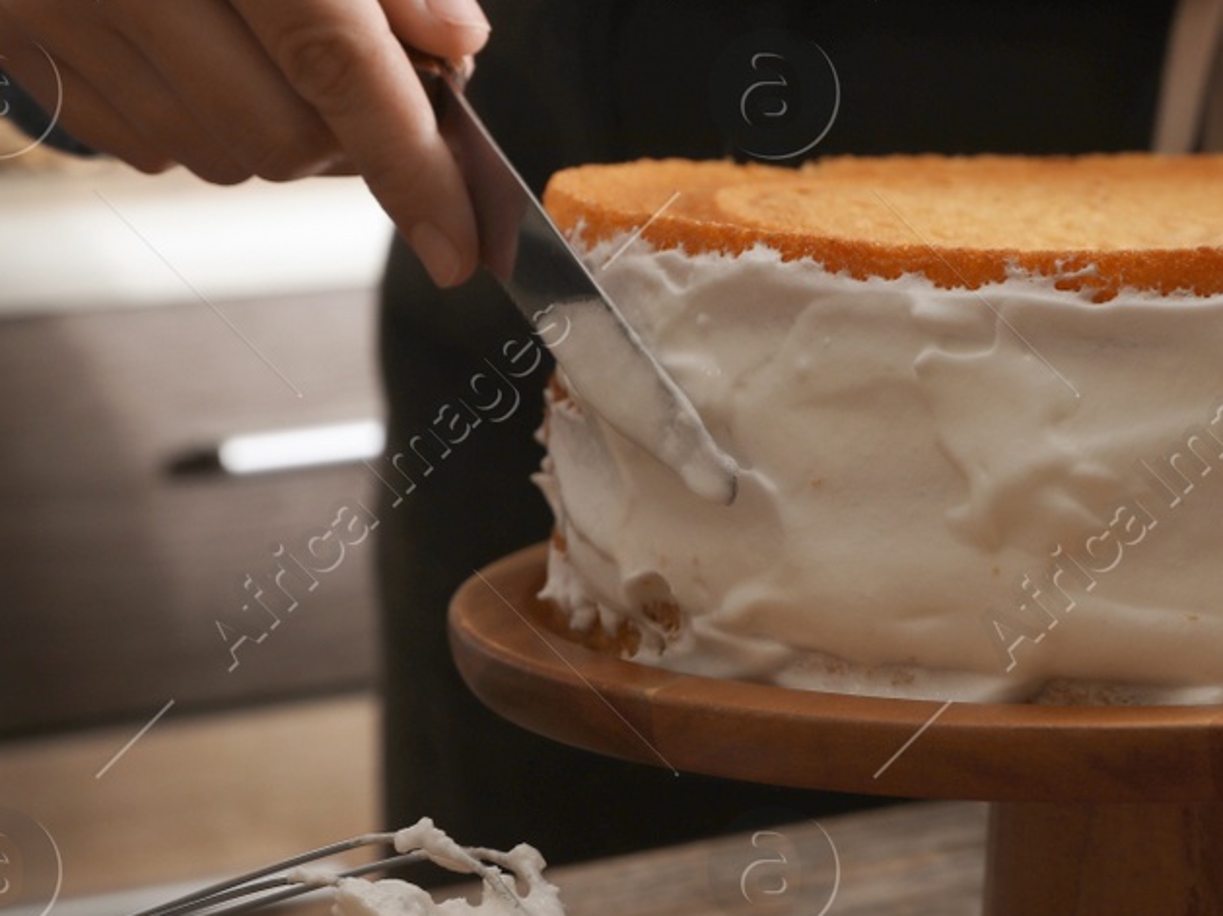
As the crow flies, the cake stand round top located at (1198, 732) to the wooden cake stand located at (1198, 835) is 3.4 inches.
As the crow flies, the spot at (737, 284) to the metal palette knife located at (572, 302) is 1.5 inches.
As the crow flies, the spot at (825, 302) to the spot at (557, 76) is 12.1 inches.
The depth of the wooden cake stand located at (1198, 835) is 29.8 inches.
